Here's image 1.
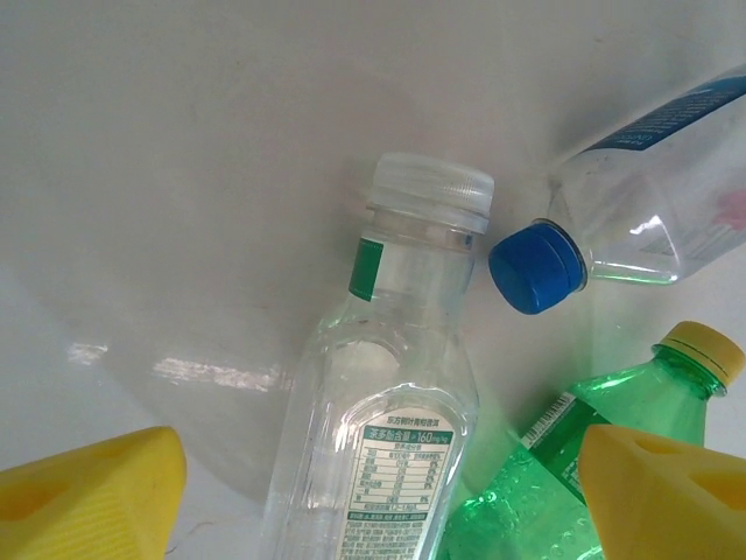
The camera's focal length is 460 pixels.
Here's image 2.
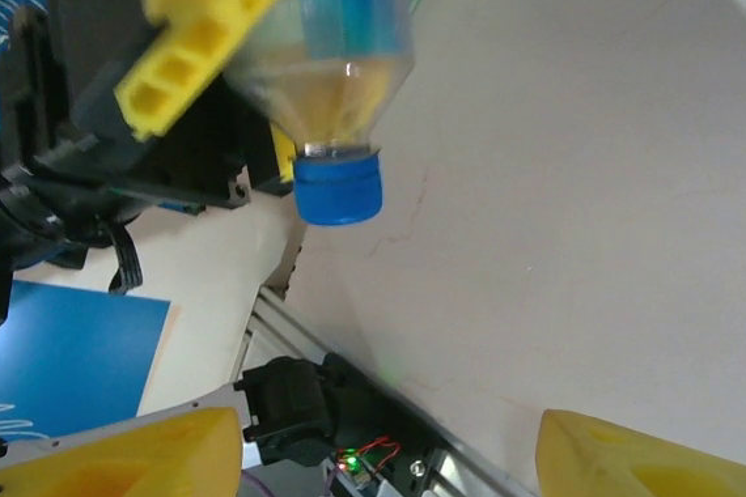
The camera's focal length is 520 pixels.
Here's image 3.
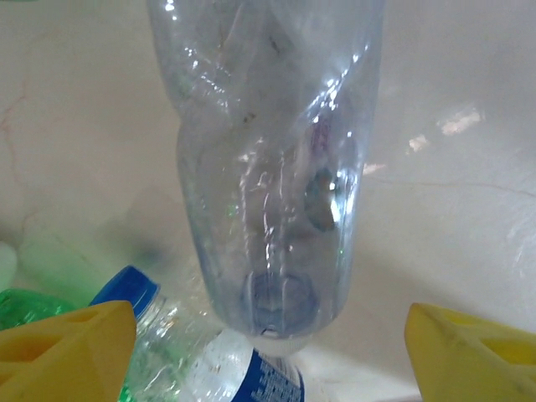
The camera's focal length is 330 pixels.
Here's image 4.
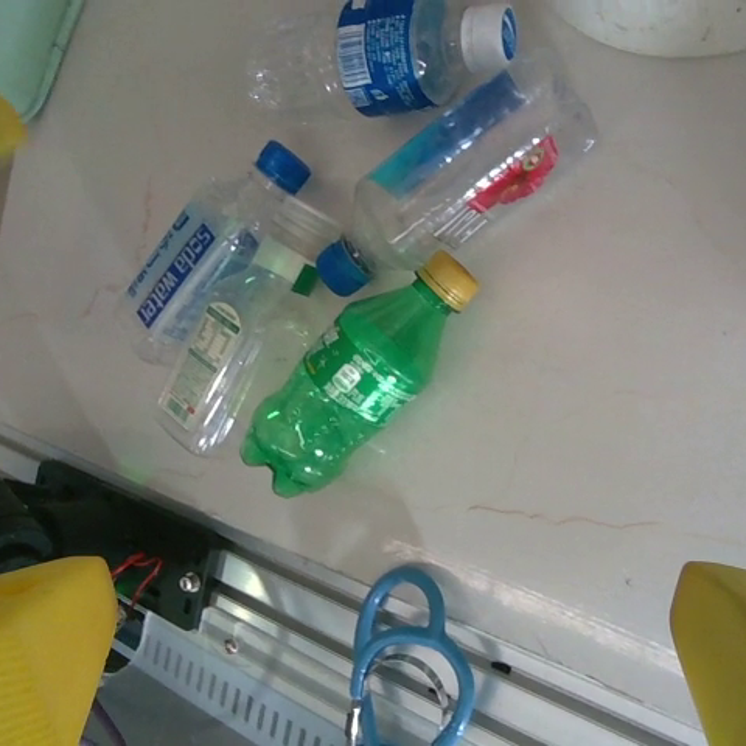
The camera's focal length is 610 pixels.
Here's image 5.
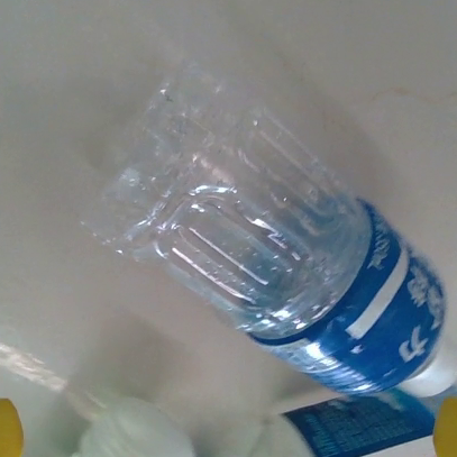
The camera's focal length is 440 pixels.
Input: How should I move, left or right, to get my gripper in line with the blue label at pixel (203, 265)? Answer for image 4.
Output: left
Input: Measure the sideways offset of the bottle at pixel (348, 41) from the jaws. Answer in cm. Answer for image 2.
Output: left: 1.2
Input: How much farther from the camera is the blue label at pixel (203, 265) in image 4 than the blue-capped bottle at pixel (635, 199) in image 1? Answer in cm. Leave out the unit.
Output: 21.4
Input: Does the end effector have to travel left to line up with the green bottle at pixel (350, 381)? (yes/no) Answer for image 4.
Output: Yes
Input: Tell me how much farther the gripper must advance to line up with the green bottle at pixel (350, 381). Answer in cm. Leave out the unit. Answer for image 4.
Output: 20.5
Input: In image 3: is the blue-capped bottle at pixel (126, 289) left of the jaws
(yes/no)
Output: Yes
